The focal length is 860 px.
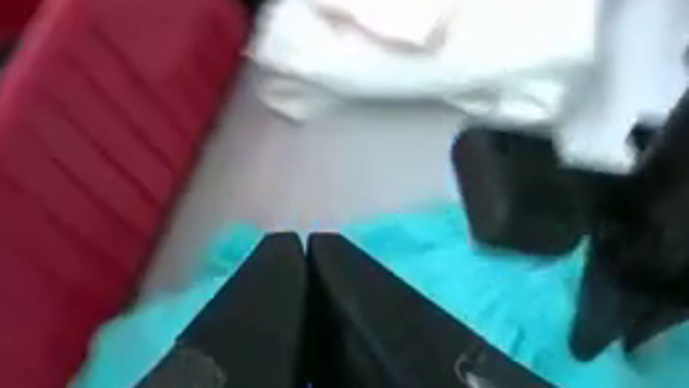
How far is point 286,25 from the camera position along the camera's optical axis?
2.319 ft

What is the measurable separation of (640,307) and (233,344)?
31.0 cm

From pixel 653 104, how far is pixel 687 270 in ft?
0.988

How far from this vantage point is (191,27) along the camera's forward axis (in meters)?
0.684

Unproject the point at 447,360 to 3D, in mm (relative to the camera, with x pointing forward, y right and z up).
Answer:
(74, 8, -14)

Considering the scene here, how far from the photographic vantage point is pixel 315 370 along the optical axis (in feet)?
0.305

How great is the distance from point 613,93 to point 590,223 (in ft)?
1.040

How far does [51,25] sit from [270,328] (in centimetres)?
50.5

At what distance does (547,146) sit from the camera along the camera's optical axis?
1.123 ft

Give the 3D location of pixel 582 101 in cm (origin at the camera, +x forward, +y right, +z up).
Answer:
(62.9, 16.5, 6.6)

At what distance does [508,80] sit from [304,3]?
0.187 metres

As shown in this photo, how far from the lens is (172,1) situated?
2.153ft

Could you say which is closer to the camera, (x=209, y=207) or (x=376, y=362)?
(x=376, y=362)

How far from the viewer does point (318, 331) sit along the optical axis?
9.0 centimetres

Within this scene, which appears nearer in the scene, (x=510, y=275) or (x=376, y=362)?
(x=376, y=362)

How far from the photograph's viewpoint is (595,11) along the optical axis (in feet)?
2.044

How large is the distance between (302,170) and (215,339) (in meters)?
0.618

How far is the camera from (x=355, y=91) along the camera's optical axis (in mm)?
677

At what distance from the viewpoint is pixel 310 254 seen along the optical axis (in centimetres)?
10.0

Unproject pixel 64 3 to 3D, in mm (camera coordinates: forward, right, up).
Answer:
(542, -186, 126)
